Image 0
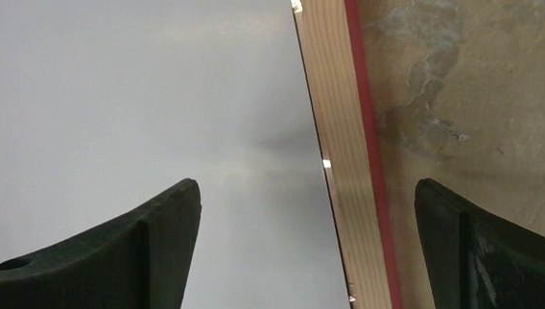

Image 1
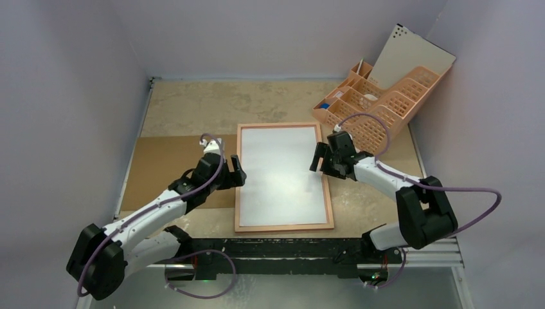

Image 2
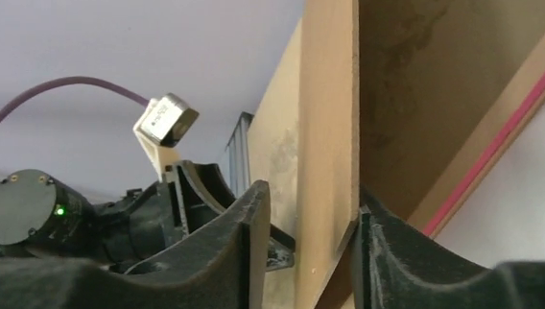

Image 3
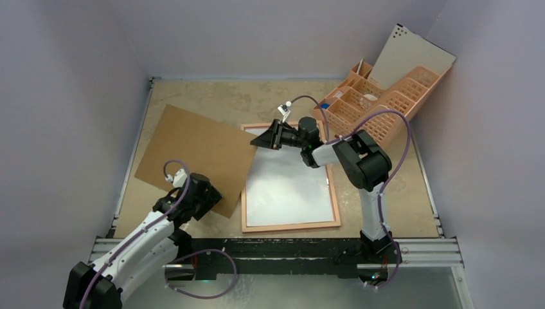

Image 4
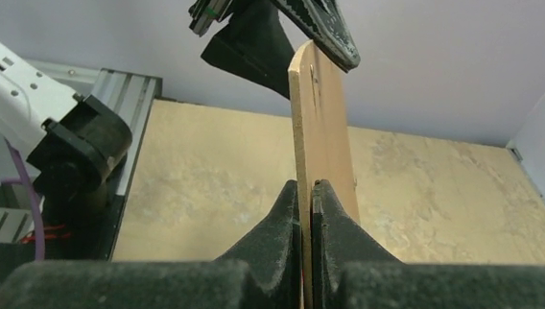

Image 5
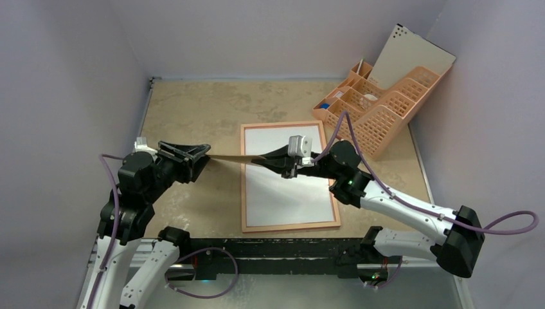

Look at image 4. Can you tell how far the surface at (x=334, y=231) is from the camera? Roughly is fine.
9 centimetres
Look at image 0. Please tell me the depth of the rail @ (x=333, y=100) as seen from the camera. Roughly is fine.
14 centimetres
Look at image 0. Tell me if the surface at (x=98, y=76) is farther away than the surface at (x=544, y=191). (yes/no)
Yes
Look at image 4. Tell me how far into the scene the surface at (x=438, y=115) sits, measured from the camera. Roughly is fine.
81 centimetres
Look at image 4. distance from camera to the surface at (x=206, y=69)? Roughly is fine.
73 centimetres
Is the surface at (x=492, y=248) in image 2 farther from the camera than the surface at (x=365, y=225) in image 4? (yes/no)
No
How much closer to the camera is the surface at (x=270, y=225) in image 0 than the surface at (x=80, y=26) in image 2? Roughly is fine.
43 centimetres
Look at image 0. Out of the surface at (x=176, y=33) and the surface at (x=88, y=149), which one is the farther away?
The surface at (x=88, y=149)
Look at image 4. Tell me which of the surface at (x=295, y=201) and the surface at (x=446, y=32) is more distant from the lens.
The surface at (x=446, y=32)
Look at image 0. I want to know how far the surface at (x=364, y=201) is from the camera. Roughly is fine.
15 centimetres
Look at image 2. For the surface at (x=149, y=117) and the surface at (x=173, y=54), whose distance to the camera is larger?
The surface at (x=173, y=54)
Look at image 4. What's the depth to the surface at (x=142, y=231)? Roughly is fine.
52 centimetres
